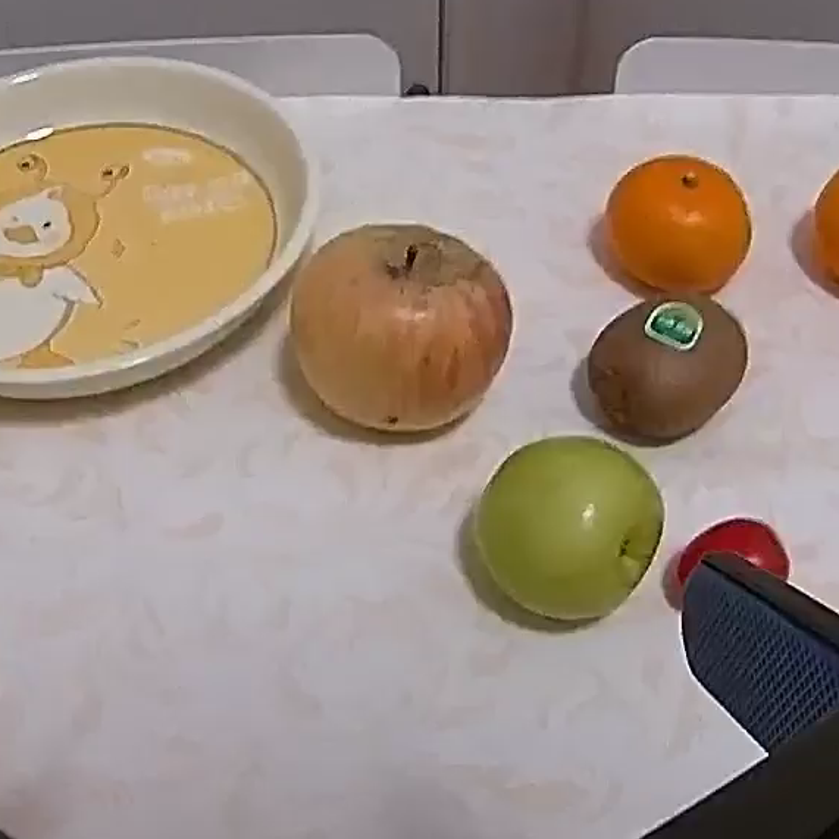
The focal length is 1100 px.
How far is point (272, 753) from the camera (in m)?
0.297
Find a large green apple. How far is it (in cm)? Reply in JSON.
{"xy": [569, 516], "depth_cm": 30.3}
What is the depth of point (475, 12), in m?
1.441
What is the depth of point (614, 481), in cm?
30.7
